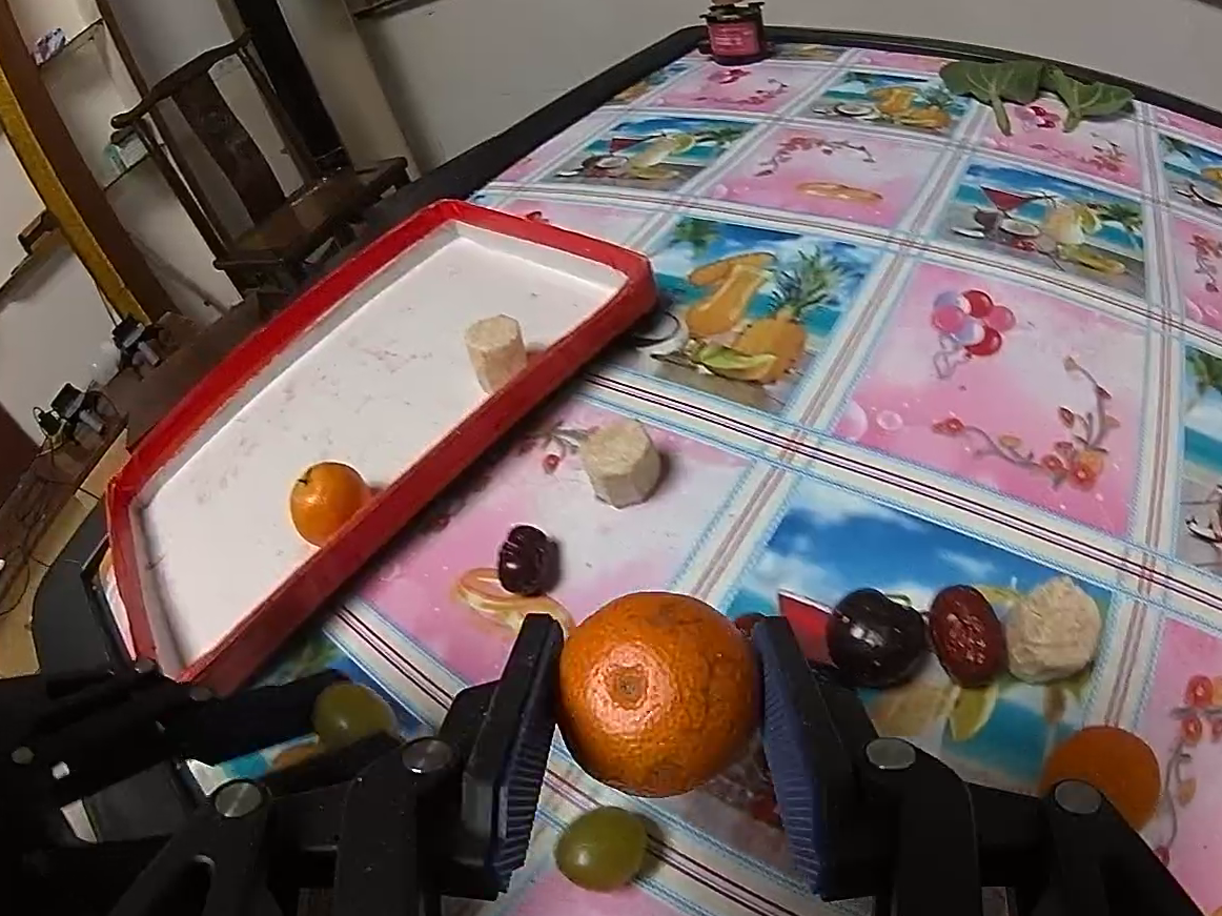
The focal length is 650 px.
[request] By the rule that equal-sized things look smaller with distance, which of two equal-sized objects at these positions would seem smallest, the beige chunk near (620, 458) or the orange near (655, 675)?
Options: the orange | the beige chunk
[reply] the beige chunk
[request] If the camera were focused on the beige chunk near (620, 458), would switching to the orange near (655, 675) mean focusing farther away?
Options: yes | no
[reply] no
